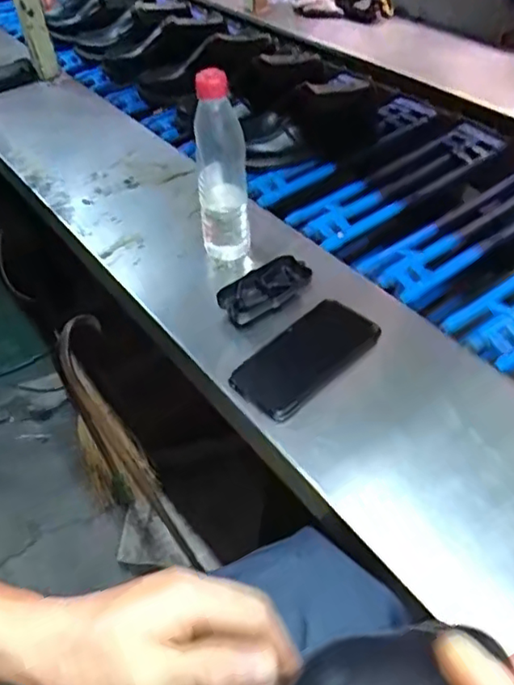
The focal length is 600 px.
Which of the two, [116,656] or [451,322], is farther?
[451,322]

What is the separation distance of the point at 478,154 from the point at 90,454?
1053 mm

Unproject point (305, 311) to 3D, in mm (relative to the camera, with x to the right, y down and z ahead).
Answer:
(55, -35, 686)

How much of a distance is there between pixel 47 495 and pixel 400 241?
3.529ft

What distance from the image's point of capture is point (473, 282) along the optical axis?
79.9cm

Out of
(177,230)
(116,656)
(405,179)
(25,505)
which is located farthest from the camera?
(25,505)

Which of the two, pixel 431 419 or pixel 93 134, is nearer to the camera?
pixel 431 419

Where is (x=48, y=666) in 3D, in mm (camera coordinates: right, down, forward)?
(-95, 147, 270)

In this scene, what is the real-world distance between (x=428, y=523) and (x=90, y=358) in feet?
3.632

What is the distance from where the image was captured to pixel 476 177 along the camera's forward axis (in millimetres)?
953

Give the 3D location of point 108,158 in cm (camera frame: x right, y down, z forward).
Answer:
(-24.3, -30.2, 96.7)

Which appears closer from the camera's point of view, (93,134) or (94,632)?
(94,632)

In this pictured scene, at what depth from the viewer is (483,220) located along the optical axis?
882 mm

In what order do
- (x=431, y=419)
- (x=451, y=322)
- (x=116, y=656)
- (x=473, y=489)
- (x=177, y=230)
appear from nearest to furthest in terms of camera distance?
(x=116, y=656) → (x=473, y=489) → (x=431, y=419) → (x=451, y=322) → (x=177, y=230)

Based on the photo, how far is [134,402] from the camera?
1521mm

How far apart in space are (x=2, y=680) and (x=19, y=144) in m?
0.954

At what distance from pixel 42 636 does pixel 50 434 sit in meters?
1.296

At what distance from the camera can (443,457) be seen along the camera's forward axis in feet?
1.817

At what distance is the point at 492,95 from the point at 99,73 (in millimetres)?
857

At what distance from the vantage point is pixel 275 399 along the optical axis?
589 millimetres

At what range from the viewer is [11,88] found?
1.222 metres

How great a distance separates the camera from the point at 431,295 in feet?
2.588

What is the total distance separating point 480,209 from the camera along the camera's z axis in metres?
0.897
